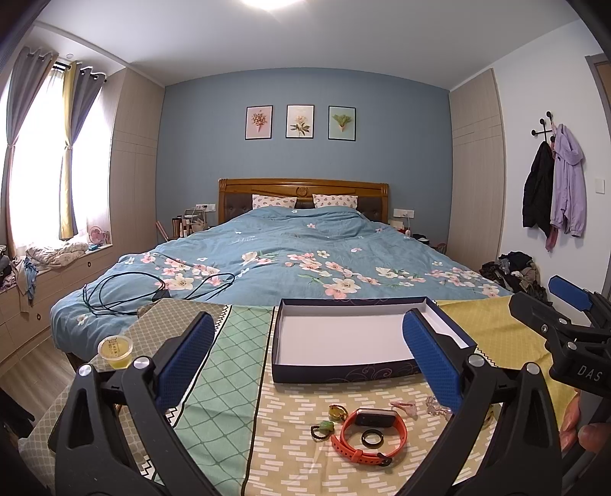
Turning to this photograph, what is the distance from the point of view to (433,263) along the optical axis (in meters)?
1.097

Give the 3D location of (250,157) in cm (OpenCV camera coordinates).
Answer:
(-61.8, -96.0, 236.4)

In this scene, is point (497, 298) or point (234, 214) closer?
point (497, 298)

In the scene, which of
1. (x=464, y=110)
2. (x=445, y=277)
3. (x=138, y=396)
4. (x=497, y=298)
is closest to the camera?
(x=138, y=396)

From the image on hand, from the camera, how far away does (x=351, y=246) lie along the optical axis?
54.62 inches

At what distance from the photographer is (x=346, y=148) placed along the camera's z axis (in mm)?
2335

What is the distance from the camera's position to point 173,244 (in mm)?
1186

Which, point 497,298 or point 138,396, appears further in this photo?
point 497,298

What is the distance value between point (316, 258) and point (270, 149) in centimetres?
178.6

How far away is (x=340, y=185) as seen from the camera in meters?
2.342

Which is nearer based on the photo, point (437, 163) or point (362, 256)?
point (362, 256)

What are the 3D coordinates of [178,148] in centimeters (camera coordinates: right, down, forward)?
(-154.4, -117.0, 233.5)

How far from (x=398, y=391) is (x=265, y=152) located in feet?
8.170

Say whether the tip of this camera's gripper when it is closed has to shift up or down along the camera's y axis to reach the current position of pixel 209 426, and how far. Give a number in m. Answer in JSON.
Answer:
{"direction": "down", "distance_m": 0.150}

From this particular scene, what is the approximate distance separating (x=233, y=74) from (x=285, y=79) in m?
0.650

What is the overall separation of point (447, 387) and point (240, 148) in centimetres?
265.9

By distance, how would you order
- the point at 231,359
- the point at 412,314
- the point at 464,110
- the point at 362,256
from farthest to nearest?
1. the point at 464,110
2. the point at 362,256
3. the point at 231,359
4. the point at 412,314

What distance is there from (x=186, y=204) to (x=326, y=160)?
167.3 cm

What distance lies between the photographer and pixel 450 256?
2443 mm

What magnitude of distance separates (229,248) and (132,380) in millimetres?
1155

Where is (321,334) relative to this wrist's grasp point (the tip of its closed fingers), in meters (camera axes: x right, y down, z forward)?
(0.023, 0.110, 0.236)

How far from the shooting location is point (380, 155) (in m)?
2.340

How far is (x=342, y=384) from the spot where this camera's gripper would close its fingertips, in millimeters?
191

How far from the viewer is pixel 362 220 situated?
80.10 inches

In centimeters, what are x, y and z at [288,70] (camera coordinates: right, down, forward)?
(-22.7, -201.6, 213.6)

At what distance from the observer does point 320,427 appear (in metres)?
0.183

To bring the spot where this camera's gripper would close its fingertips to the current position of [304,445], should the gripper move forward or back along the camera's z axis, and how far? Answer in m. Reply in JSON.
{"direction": "forward", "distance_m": 0.034}
